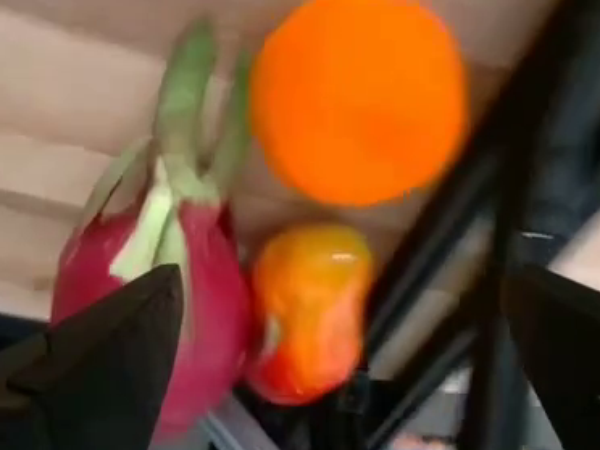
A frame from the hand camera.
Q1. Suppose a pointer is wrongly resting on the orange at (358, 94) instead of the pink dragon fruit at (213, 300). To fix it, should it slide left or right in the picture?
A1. Left

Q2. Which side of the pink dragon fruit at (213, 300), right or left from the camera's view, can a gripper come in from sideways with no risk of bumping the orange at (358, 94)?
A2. Left

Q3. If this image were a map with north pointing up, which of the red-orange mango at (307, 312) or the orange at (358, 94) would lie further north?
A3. The orange

